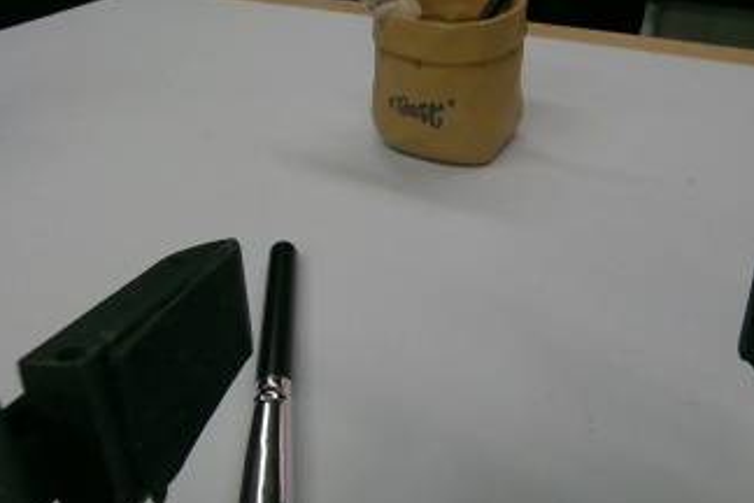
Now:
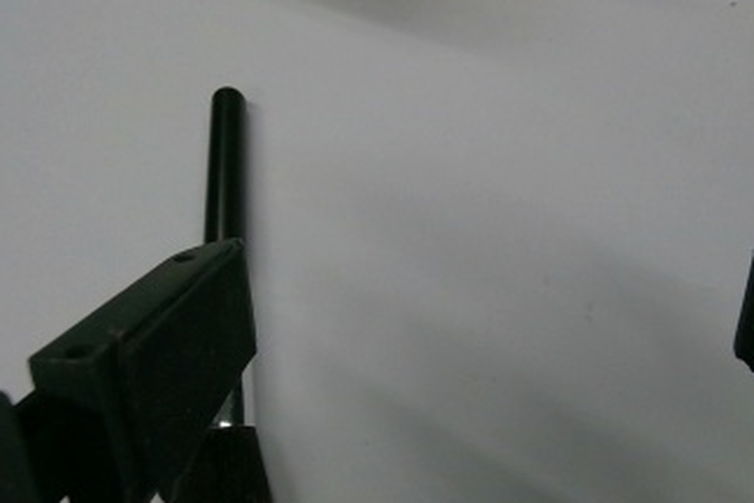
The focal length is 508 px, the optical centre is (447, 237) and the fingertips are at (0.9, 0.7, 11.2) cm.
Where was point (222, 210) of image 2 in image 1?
[274, 340]
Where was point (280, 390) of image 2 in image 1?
out of view
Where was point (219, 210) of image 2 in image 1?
[272, 340]
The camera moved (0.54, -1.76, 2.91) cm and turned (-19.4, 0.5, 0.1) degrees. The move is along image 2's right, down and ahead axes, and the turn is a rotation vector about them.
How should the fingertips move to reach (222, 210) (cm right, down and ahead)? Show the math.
In image 1: (274, 340)
Lens distortion: small
Without the rotation = (274, 340) rotated by (19.4, -0.5, -0.1) degrees = (271, 167)
Shift in x = 271 - 222 = 49 px
Pixels from centre = 271 - 447 = -176 px
Depth = (focal length × move right - pixels from centre × move ahead) / shift = (508 × 0.54 - (-176) × 2.91) / 49 = (274.32 - (-512.16)) / 49 = 786.48 / 49 = 16.1 cm
Right of the camera = (x - centre x) × depth / focal length = (222 - 447) × 16.1 / 508 = -7.1 cm
Down from the camera = (y - centre y) × depth / focal length = (210 - 237) × 16.1 / 508 = -0.9 cm
From the fingertips = (right, down, depth) - fingertips = (-7.1, -0.9, 16.1) - (0.9, 0.7, 11.2) = (-8.0, -1.6, 4.9) cm
Would the fingertips close on that exact spot? no
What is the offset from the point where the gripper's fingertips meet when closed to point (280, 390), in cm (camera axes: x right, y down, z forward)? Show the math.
In image 1: out of view, so can't triangulate
Estimated depth ≈ 13.6 cm
Right of the camera = (x - centre x) × depth / focal length = (280 - 447) × 13.6 / 508 = -4.5 cm
Down from the camera = (y - centre y) × depth / focal length = (390 - 237) × 13.6 / 508 = 4.1 cm
From the fingertips = (right, down, depth) - fingertips = (-4.5, 4.1, 13.6) - (0.9, 0.7, 11.2) = (-5.4, 3.4, 2.4) cm
Would the fingertips close on that exact spot? no
